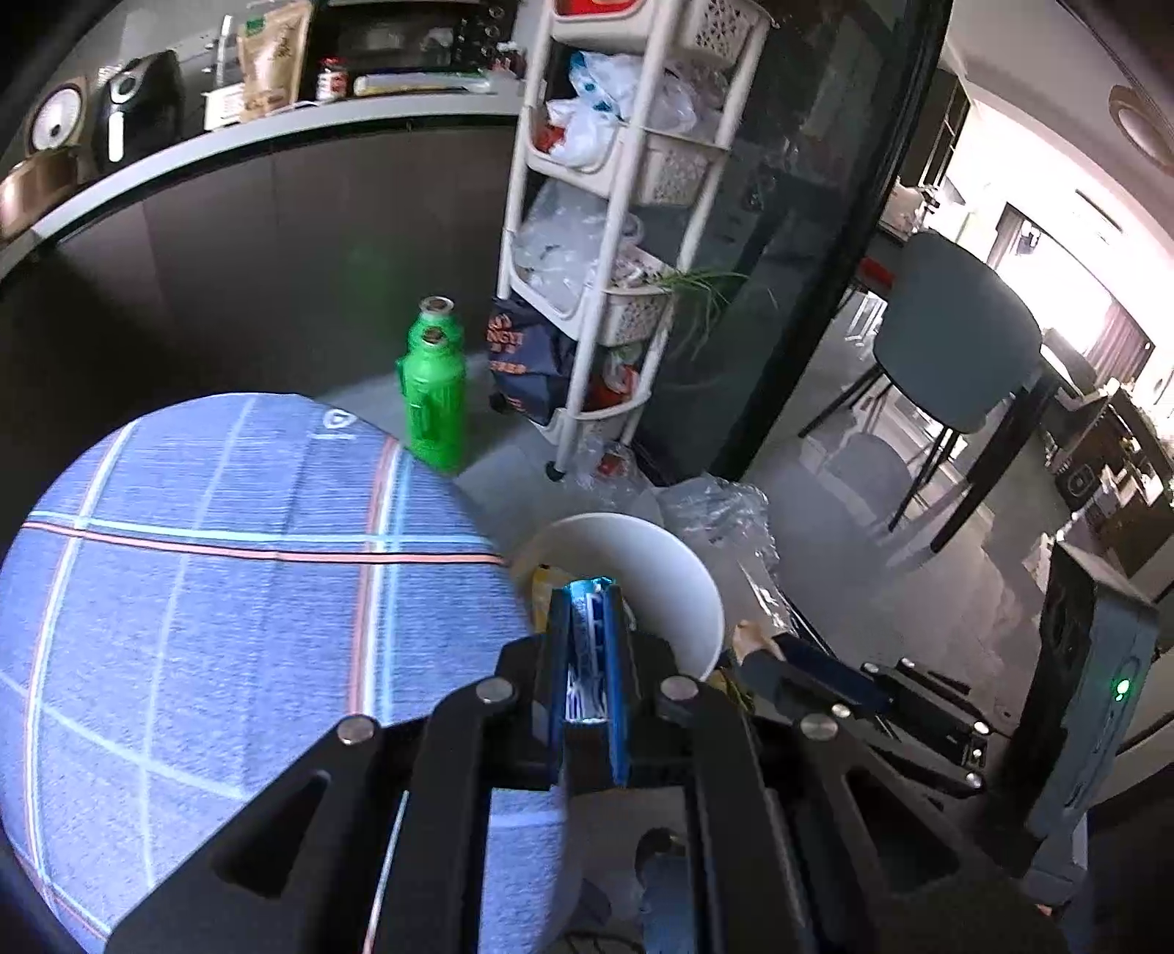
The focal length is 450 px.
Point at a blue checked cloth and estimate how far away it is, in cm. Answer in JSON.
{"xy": [246, 571], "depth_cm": 22.9}
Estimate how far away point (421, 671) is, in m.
0.22
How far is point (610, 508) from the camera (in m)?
1.02
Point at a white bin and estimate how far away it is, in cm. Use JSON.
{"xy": [670, 591], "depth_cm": 45.8}
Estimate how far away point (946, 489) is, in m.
1.54
